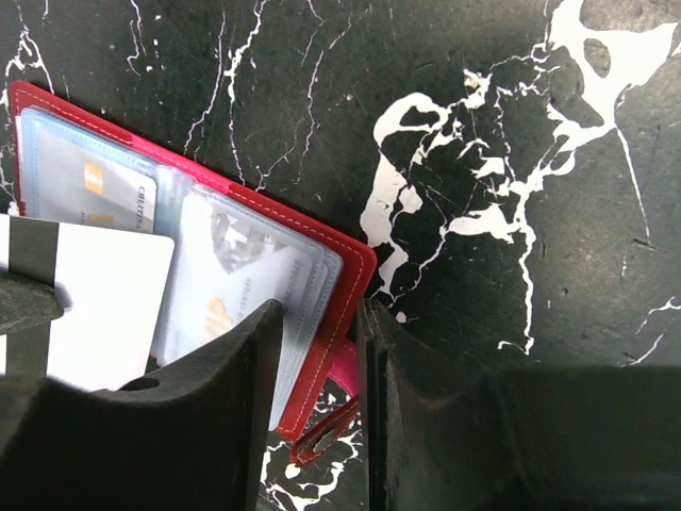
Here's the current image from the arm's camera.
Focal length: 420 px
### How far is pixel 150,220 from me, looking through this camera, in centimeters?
15.8 cm

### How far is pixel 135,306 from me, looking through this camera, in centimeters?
15.7 cm

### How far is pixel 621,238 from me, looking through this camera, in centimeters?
11.5 cm

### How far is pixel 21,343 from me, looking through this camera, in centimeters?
14.7 cm

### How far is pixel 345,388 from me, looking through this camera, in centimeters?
16.9 cm

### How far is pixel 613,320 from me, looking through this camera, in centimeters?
12.5 cm

